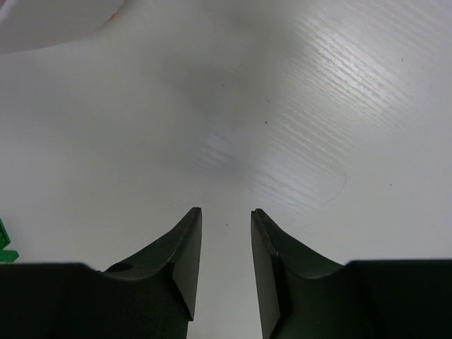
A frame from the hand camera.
Operator: Can you see if the small green brick at 7,256 is left of the fingertips? Reply YES or NO.
Robot: YES
Operator: What depth would a depth sensor at the camera report for the small green brick at 7,256 in m?
Robot: 0.283
